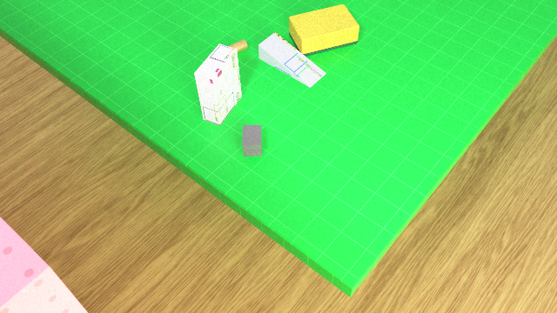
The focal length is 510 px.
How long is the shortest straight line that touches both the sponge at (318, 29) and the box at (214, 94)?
5 inches
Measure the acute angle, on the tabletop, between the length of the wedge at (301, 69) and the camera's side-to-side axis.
40°
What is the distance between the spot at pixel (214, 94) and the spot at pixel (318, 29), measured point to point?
10 inches
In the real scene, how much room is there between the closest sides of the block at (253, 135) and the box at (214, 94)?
2 inches
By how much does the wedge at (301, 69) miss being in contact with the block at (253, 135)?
5 inches
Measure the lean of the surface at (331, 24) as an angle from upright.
90°
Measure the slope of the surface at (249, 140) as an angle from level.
1°
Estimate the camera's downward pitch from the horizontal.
52°
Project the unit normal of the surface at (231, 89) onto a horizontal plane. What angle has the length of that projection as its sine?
90°
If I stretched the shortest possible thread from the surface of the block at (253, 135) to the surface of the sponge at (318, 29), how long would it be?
8 inches
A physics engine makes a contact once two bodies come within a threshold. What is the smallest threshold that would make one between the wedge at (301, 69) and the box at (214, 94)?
3 inches
